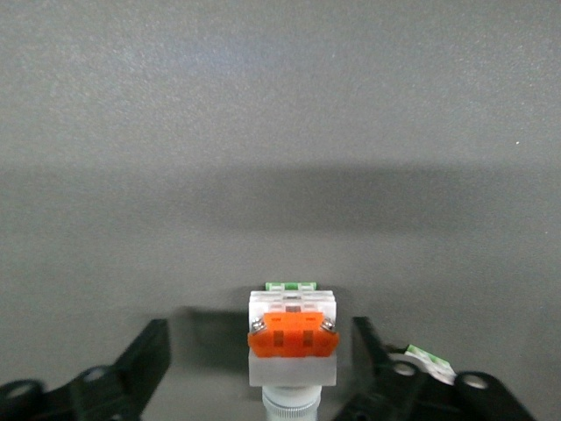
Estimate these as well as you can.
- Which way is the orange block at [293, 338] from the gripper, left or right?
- Right
